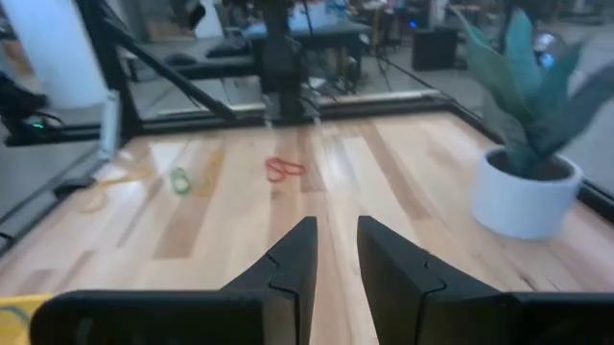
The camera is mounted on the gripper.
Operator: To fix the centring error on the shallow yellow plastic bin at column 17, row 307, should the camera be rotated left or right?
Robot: left
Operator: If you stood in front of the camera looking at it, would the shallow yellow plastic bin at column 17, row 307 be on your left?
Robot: no
